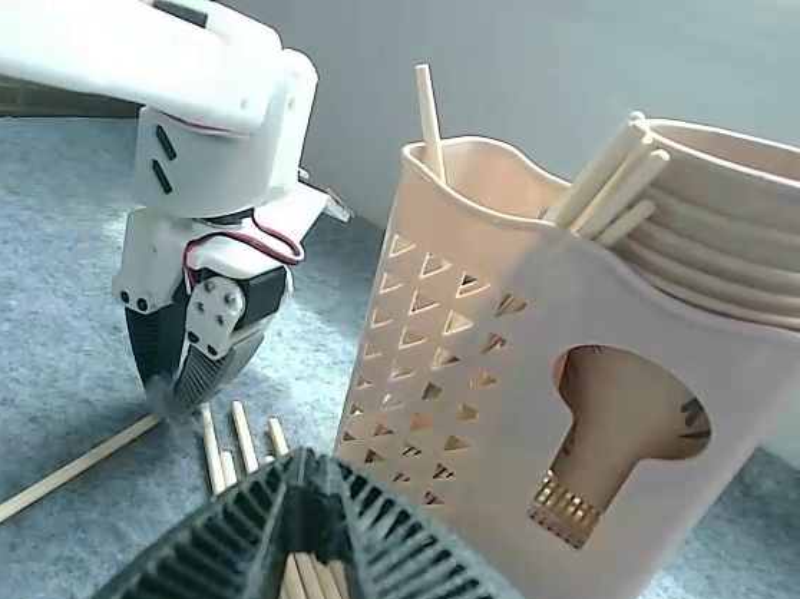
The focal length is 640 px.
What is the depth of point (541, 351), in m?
0.212
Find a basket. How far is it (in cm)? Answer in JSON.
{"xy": [485, 373], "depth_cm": 23.3}
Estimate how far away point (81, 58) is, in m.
0.169
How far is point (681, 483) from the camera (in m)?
0.199
